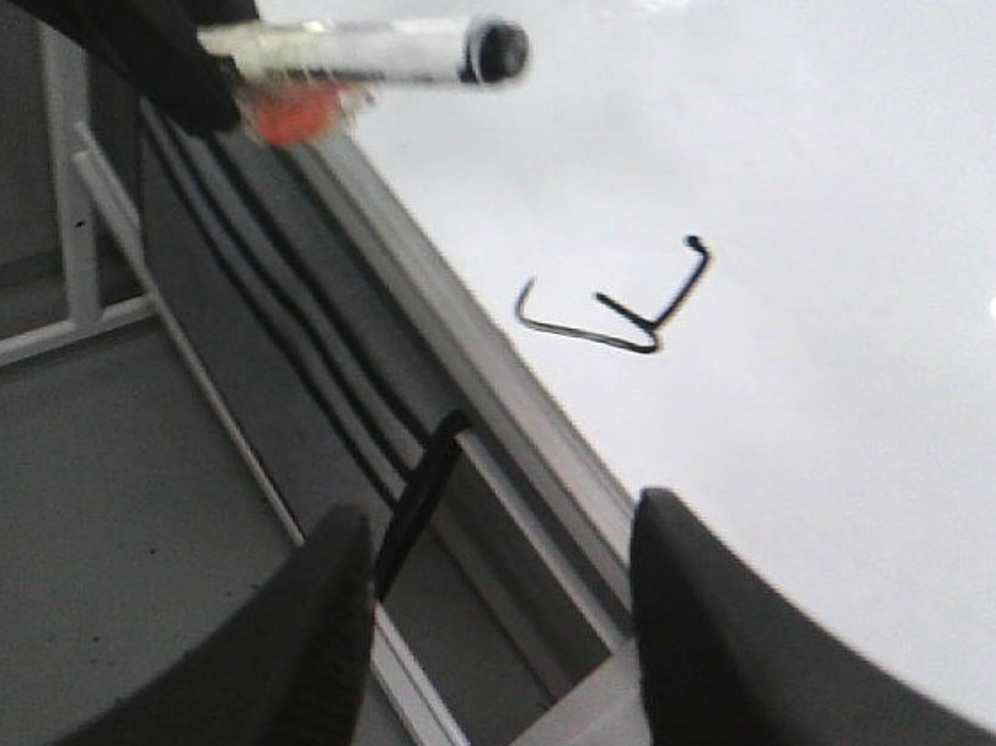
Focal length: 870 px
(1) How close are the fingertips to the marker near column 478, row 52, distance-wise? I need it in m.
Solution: 0.103 m.
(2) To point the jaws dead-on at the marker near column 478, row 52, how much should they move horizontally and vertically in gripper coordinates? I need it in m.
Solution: 0.005 m to the left; 0.060 m up.
